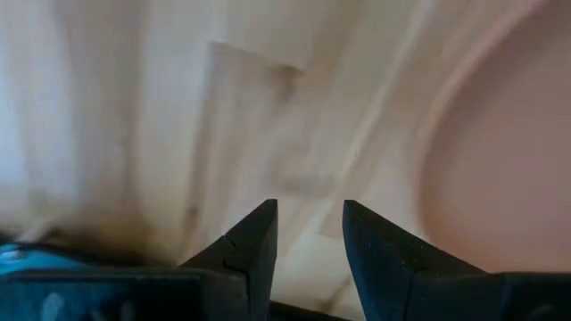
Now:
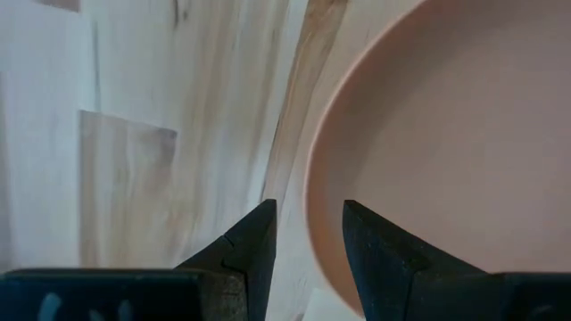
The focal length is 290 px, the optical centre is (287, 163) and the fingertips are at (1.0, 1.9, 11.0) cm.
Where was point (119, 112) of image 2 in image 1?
[248, 45]
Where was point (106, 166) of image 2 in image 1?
[226, 101]
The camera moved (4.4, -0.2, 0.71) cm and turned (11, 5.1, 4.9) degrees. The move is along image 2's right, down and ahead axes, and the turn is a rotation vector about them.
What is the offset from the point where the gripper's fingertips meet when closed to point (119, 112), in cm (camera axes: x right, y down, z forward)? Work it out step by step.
Match in image 1: (248, 45)
Lens distortion: small
With the camera's turn undone = (248, 45) rotated by (-11, -5.1, -4.9) degrees = (217, 109)
Shift in x = 217 - 119 = 98 px
Pixels from centre = 217 - 287 = -70 px
Depth = (focal length × move right - pixels from centre × move ahead) / shift = (290 × 4.4 - (-70) × 0.71) / 98 = (1276 - (-49.7)) / 98 = 1325.7 / 98 = 13.5 cm
Right of the camera = (x - centre x) × depth / focal length = (119 - 287) × 13.5 / 290 = -7.8 cm
Down from the camera = (y - centre y) × depth / focal length = (112 - 163) × 13.5 / 290 = -2.4 cm
Offset = (right, down, depth) - fingertips = (-7.8, -2.4, 13.5) - (1.0, 1.9, 11.0) = (-8.8, -4.3, 2.5) cm
Would closing now pinch that exact spot? no
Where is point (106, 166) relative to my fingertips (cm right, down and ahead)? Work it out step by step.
Match in image 1: (226, 101)
Lens distortion: small
With the camera's turn undone = (226, 101) rotated by (-11, -5.1, -4.9) degrees = (197, 163)
Shift in x = 197 - 106 = 91 px
Pixels from centre = 197 - 287 = -90 px
Depth = (focal length × move right - pixels from centre × move ahead) / shift = (290 × 4.4 - (-90) × 0.71) / 91 = (1276 - (-63.9)) / 91 = 1339.9 / 91 = 14.7 cm
Right of the camera = (x - centre x) × depth / focal length = (106 - 287) × 14.7 / 290 = -9.2 cm
Down from the camera = (y - centre y) × depth / focal length = (166 - 163) × 14.7 / 290 = 0.2 cm
Offset = (right, down, depth) - fingertips = (-9.2, 0.2, 14.7) - (1.0, 1.9, 11.0) = (-10.2, -1.7, 3.7) cm
Would closing now pinch that exact spot? no
